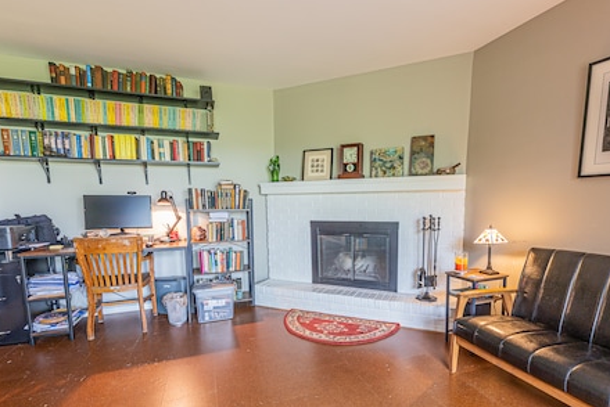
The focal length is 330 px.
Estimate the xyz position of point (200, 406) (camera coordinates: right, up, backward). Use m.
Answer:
(-0.59, -1.17, -1.81)

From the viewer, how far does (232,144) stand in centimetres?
387

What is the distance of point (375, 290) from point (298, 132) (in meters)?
1.96

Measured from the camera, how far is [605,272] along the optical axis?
1.76 meters

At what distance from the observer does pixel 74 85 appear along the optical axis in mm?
3136

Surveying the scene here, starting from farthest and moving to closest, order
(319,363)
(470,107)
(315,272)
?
(315,272), (470,107), (319,363)

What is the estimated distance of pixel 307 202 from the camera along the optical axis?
374 cm

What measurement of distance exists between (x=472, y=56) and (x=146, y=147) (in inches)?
126

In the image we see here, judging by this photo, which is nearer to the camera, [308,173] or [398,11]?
[398,11]

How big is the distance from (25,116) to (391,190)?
3.35 metres

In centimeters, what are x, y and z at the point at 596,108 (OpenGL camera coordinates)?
(184, 59, -204)

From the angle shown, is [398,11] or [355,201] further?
[355,201]

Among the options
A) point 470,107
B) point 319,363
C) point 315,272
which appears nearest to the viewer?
point 319,363

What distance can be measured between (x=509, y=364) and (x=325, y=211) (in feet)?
7.50

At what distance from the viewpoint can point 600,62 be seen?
6.65ft

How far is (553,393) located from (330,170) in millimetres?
2717

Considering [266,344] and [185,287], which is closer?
[266,344]

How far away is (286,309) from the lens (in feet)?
11.5

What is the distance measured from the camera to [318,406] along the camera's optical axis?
5.80 feet

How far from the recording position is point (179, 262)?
3667 mm

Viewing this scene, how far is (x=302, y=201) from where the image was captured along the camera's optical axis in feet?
12.3

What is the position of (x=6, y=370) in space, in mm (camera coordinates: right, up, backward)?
(-2083, -1186, -2314)

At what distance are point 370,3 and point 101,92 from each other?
2.53 m
